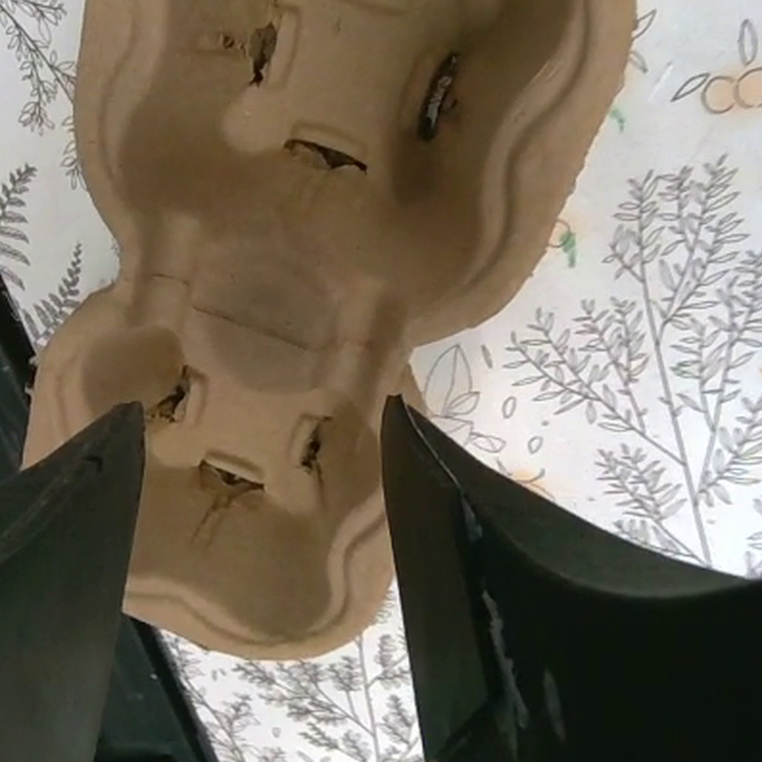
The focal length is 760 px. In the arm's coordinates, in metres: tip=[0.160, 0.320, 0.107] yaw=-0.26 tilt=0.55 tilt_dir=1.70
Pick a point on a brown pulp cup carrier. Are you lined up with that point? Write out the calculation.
Brown pulp cup carrier: at (356, 56)
Going straight down, the gripper lands at: (292, 362)
Gap right in the image ≈ 0.007 m
Gap up in the image ≈ 0.066 m
Image right, in the arm's axes = (cos(yaw), sin(yaw)) = (cos(-0.26), sin(-0.26)) = (0.966, -0.257)
Image up, in the arm's axes = (-sin(yaw), cos(yaw)) = (0.257, 0.966)
Move = gap right × image right + gap up × image up = 0.007 × (0.966, -0.257) + 0.066 × (0.257, 0.966) = (0.024, 0.062) m
Goal = tip + move = (0.160, 0.320) + (0.024, 0.062) = (0.184, 0.382) m
Length of the move = √(0.024² + 0.062²) = 0.066 m
Lined up (within 0.02 m)? 0.066 ≥ 0.02, so no
